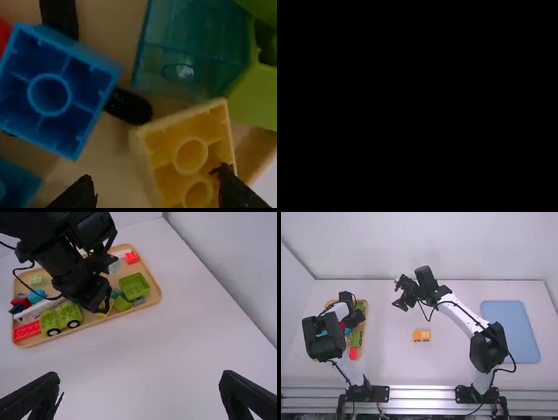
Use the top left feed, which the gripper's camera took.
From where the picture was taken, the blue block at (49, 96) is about 3.4 in away.
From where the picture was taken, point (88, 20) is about 3.8 in away.
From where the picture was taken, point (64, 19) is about 3.6 in away.
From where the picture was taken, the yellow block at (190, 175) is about 3.5 in away.
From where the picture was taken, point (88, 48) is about 3.8 in away.
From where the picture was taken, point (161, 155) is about 3.4 in away.
